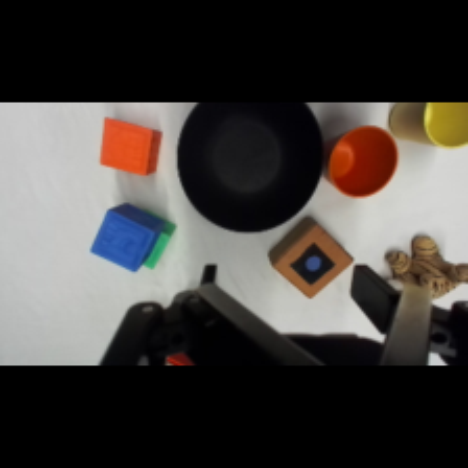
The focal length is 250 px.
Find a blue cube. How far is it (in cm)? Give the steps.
Pixel: (128, 237)
Endpoints: (115, 261), (140, 211)
Size in pixels = √((140 − 115)² + (261 − 211)²) = 56 px
True size ≈ 6.5 cm
Depth = focal length × true size ÷ size in pixels = 250 × 6.5 ÷ 56 = 29.0 cm
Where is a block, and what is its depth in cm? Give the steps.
Pixel: (308, 258)
Endpoints: (288, 237), (331, 279)
Size in pixels = √((331 − 288)² + (279 − 237)²) = 60 px
True size ≈ 9.2 cm
Depth = focal length × true size ÷ size in pixels = 250 × 9.2 ÷ 60 = 38.3 cm
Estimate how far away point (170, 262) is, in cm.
40.6
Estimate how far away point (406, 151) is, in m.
0.365
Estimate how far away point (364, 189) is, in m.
0.310
